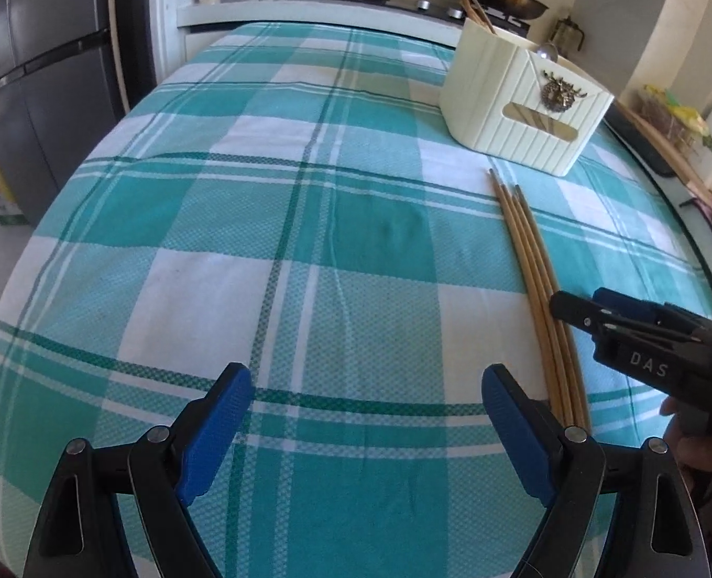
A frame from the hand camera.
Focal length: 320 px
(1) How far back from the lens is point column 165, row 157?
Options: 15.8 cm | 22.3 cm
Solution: 22.3 cm
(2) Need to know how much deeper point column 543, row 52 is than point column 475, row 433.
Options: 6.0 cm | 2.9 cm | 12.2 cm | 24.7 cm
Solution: 12.2 cm
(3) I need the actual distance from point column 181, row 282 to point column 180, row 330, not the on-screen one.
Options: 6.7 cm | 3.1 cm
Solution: 3.1 cm
